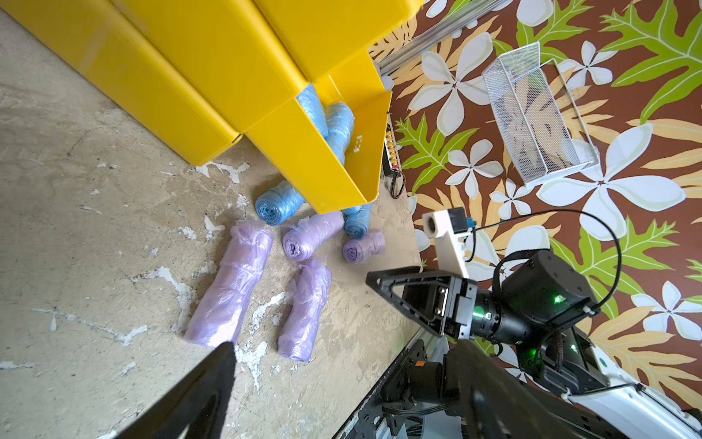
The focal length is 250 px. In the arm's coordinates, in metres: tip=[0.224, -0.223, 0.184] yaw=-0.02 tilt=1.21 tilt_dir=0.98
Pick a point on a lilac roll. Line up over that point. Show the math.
Lilac roll: pixel (218, 317)
Spot straight below the gripper: (161, 348)
Error right in the image ≈ 0.023 m
Error up in the image ≈ 0.020 m
Image right, in the arm's axes = (cos(yaw), sin(yaw)) = (cos(-0.02), sin(-0.02)) = (1.000, -0.020)
Image up, in the arm's axes = (-sin(yaw), cos(yaw)) = (0.020, 1.000)
Move = error right × image right + error up × image up = 0.023 × (1.000, -0.020) + 0.020 × (0.020, 1.000) = (0.023, 0.020) m
New position = tip + move = (0.224, -0.223) + (0.023, 0.020) = (0.247, -0.203) m
Length of the move = √(0.023² + 0.020²) = 0.030 m
Lined up before moving (within 0.02 m)? 0.030 ≥ 0.02, so no
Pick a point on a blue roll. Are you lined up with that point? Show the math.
Blue roll: pixel (281, 200)
Spot straight below the gripper: (161, 348)
Error right in the image ≈ 0.063 m
Error up in the image ≈ 0.135 m
Image right, in the arm's axes = (cos(yaw), sin(yaw)) = (cos(-0.02), sin(-0.02)) = (1.000, -0.020)
Image up, in the arm's axes = (-sin(yaw), cos(yaw)) = (0.020, 1.000)
Move = error right × image right + error up × image up = 0.063 × (1.000, -0.020) + 0.135 × (0.020, 1.000) = (0.066, 0.134) m
New position = tip + move = (0.224, -0.223) + (0.066, 0.134) = (0.290, -0.089) m
Length of the move = √(0.066² + 0.134²) = 0.149 m
Lined up (within 0.02 m)? 0.149 ≥ 0.02, so no
